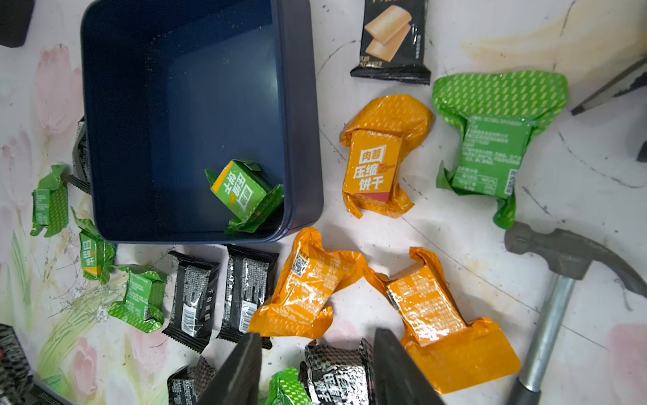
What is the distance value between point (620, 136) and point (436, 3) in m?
0.128

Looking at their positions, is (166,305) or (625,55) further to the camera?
(166,305)

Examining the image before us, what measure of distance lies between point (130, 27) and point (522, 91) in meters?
0.317

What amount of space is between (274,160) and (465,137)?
0.139m

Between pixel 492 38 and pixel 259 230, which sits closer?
pixel 492 38

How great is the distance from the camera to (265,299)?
0.713ft

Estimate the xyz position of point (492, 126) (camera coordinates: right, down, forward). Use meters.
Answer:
(0.097, -0.041, 0.154)

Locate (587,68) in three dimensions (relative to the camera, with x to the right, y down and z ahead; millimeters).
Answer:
(149, -71, 153)

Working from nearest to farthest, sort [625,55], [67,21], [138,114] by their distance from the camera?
[625,55] → [138,114] → [67,21]

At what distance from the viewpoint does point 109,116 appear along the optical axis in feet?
0.750

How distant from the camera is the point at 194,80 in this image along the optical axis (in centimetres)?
24.2

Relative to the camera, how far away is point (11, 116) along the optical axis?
35.8cm

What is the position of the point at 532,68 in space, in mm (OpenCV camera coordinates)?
(125, -75, 161)

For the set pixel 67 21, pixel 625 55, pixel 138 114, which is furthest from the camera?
pixel 67 21

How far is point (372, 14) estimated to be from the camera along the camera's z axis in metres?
0.175

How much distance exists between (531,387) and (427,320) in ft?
0.208

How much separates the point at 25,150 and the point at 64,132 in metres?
0.095

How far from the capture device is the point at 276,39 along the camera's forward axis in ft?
0.499

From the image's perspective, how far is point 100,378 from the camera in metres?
0.316

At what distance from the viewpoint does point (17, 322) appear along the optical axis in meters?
0.376

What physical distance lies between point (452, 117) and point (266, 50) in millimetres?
153

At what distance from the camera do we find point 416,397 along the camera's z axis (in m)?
0.066

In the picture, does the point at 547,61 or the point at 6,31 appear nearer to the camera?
the point at 547,61
